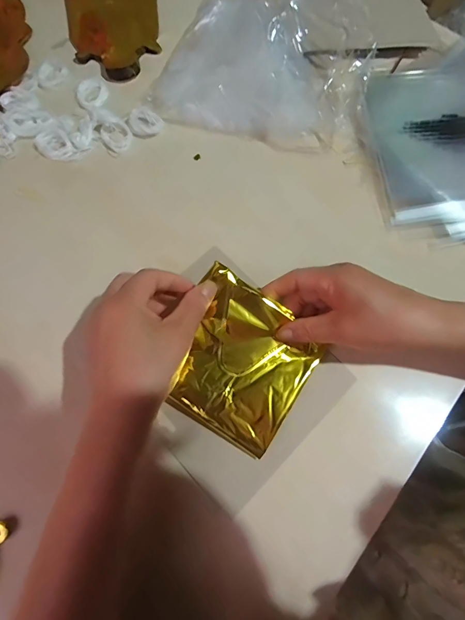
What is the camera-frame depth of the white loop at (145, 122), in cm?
40.8
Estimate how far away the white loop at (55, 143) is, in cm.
39.4
